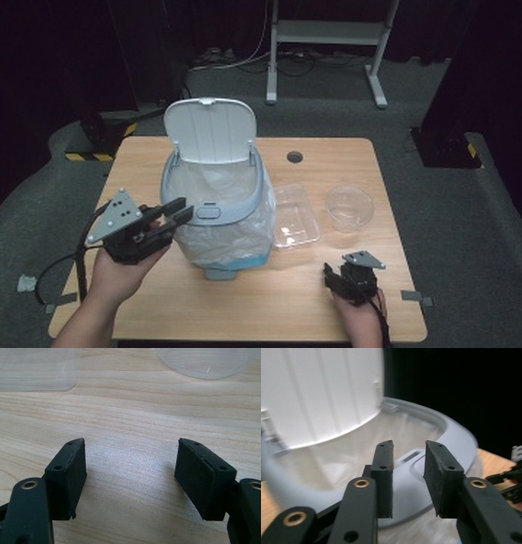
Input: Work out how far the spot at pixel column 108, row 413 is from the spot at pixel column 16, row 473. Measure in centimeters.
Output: About 7.3 centimetres
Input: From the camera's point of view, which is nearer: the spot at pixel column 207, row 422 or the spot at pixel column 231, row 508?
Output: The spot at pixel column 231, row 508
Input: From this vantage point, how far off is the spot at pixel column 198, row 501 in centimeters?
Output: About 7.5 centimetres
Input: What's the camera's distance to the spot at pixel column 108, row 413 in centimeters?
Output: About 13.0 centimetres
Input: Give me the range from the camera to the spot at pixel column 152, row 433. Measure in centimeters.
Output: About 12.4 centimetres
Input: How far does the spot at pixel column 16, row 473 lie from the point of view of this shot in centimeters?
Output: About 10.4 centimetres
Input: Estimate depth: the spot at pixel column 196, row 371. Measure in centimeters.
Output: About 15.7 centimetres
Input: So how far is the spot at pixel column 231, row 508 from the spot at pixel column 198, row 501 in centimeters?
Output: About 1.2 centimetres
